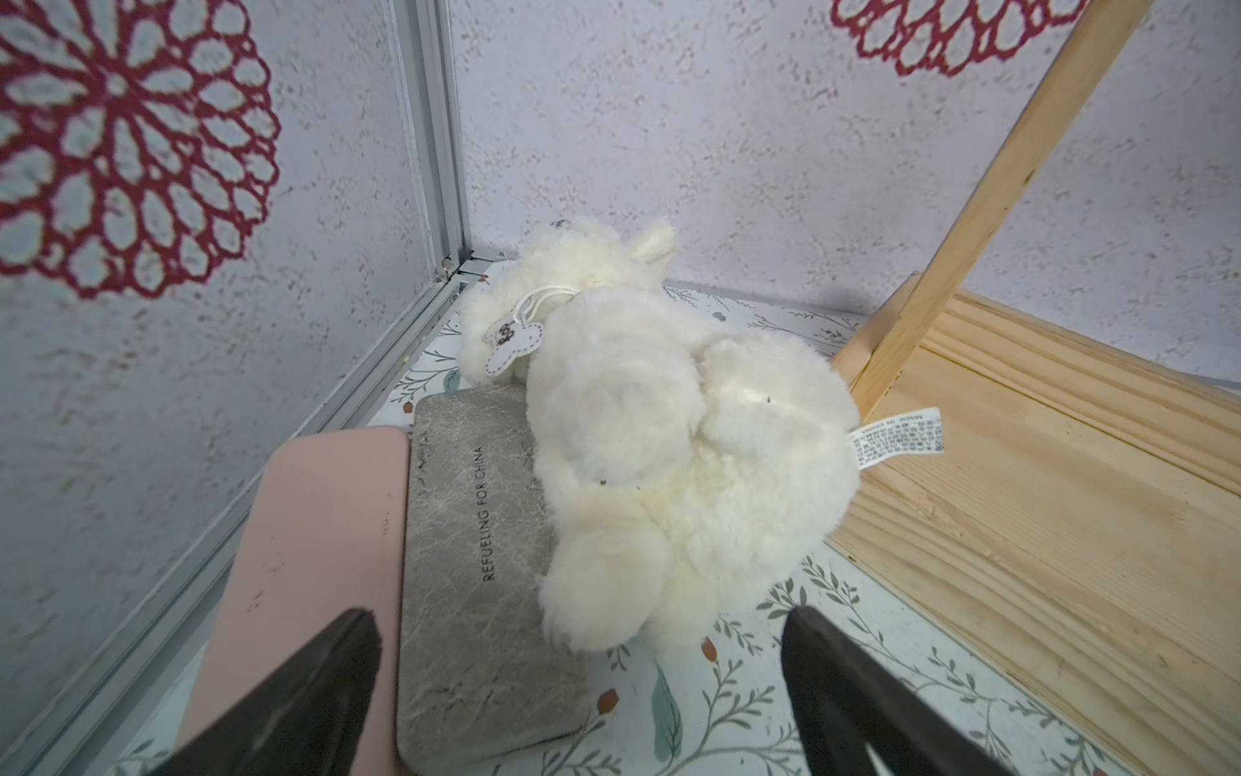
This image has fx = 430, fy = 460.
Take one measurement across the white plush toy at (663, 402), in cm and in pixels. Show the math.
Real span ≈ 19.7 cm
Edge pixels: (606, 227), (731, 609)
Apparent span = √((731 - 606)² + (609 - 227)²) = 402 px
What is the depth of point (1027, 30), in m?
0.292
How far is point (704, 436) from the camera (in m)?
0.146
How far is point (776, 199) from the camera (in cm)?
39.1
